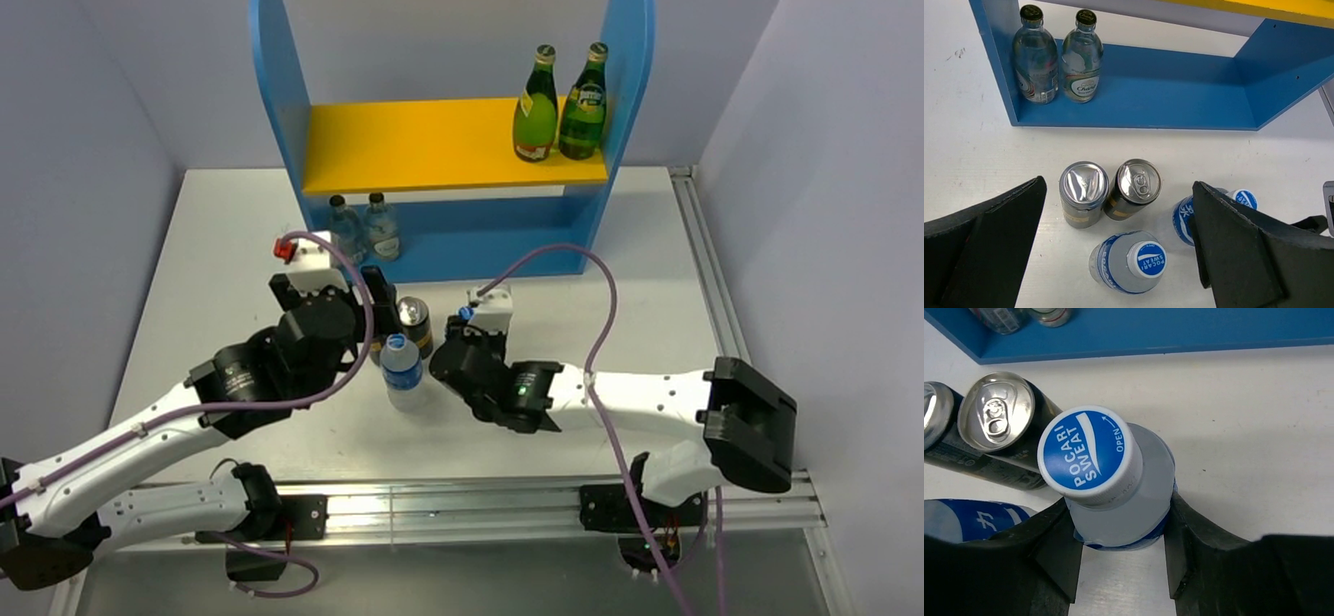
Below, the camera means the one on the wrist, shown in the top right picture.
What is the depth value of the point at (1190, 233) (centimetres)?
The depth is 30.1 cm.
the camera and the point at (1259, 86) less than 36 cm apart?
No.
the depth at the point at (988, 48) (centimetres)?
28.9 cm or so.
